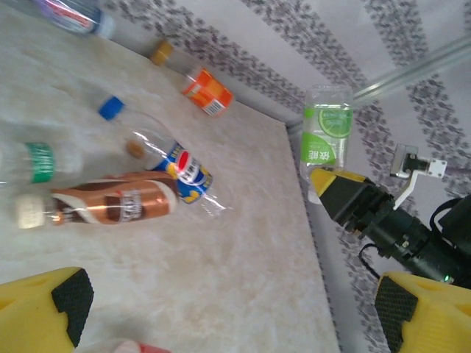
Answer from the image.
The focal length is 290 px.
After a left-right flip of the image, is the green bottle @ (327, 135) to the left or right of the brown bottle @ (111, 208)?
Answer: Left
To put the brown bottle @ (111, 208) dead centre, is aiming the camera a bit more to the right the correct fix?
Answer: No
